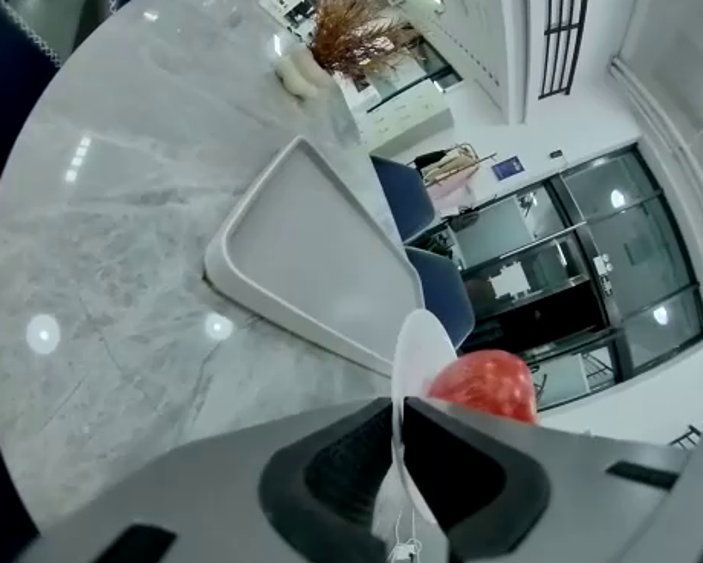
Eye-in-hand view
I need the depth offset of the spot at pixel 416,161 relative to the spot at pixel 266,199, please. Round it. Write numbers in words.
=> two hundred eighty-six centimetres
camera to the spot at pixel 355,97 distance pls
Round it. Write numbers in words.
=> three hundred ninety centimetres
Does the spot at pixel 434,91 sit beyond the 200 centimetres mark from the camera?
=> yes
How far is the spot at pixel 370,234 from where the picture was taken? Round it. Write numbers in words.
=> forty-two centimetres
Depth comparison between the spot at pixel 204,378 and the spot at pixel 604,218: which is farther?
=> the spot at pixel 604,218
